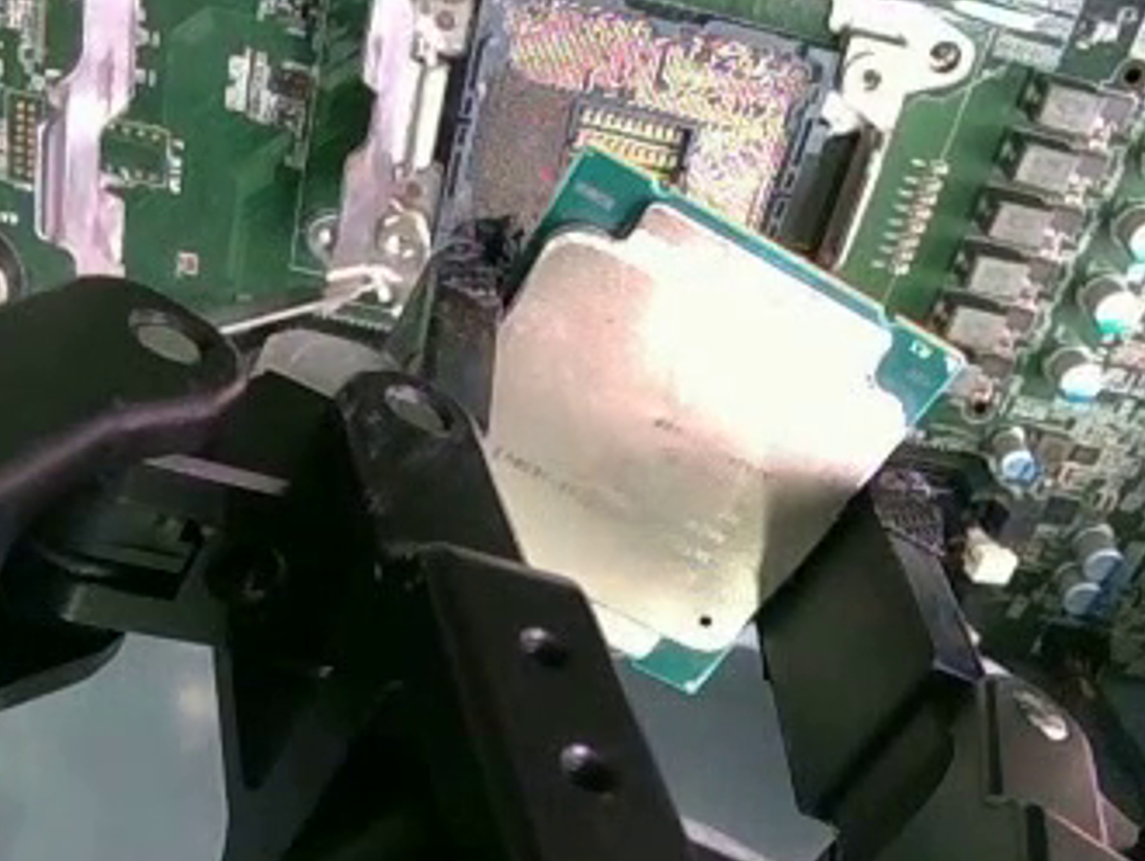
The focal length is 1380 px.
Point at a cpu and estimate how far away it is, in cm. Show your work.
Location: (702, 421)
Edges: (497, 332), (830, 527)
Size in the image = √((830 - 497)² + (527 - 332)²) = 386 px
Actual size ≈ 4.1 cm
Distance = focal length · actual size / size in the image = 1380 · 4.1 / 386 = 14.7 cm
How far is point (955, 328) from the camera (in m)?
0.25
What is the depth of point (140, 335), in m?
0.11
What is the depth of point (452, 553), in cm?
9.6
